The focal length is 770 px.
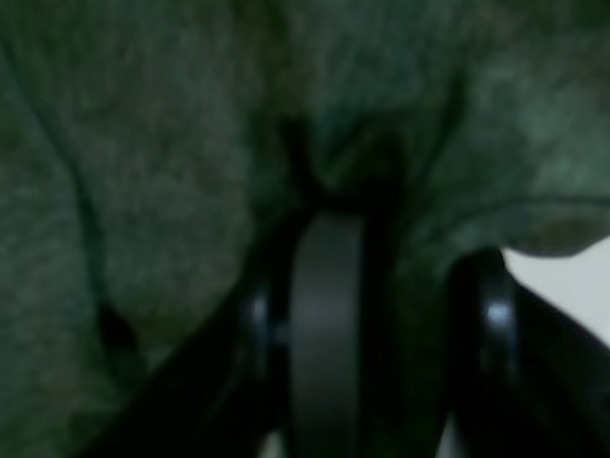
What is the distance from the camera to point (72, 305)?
0.420 ft

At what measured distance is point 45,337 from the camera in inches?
5.08

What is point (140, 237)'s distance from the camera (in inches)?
4.88

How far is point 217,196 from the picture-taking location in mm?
122

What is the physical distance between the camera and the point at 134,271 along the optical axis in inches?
4.91
